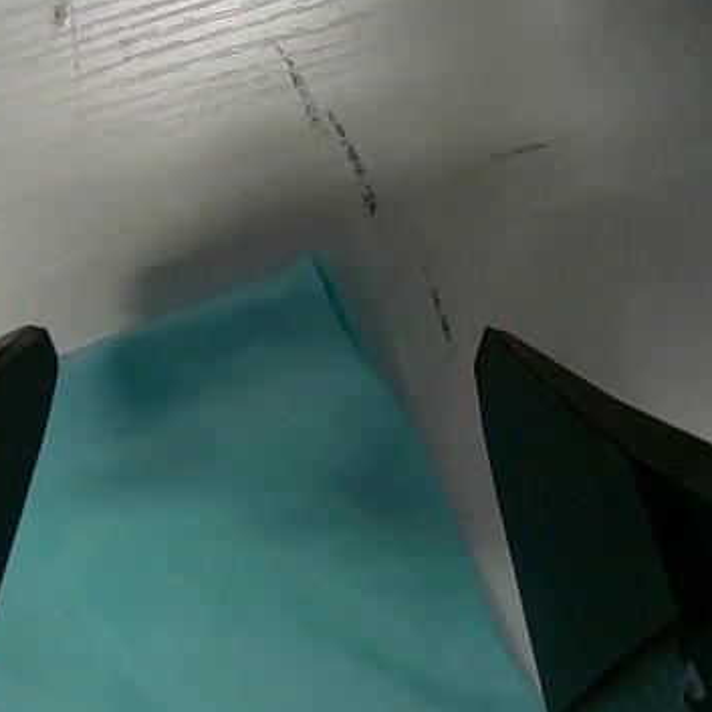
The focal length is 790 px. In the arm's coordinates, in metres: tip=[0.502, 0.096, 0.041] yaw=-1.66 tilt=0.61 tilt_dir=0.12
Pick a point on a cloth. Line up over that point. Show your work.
Cloth: pixel (241, 561)
Going straight down, the gripper lands at: (284, 306)
Gap right in the image ≈ -0.012 m
Gap up in the image ≈ -0.069 m
Image right, in the arm's axes = (cos(yaw), sin(yaw)) = (cos(-1.66), sin(-1.66)) = (-0.089, -0.996)
Image up, in the arm's axes = (-sin(yaw), cos(yaw)) = (0.996, -0.089)
Move = gap right * image right + gap up * image up = -0.012 * (-0.089, -0.996) + (-0.069) * (0.996, -0.089) = (-0.068, 0.018) m
Goal = tip + move = (0.502, 0.096) + (-0.068, 0.018) = (0.434, 0.114) m
Distance to move = sqrt((-0.068)^2 + 0.018^2) = 0.070 m
Already lined up (within 0.02 m)? 0.070 >= 0.02, so no
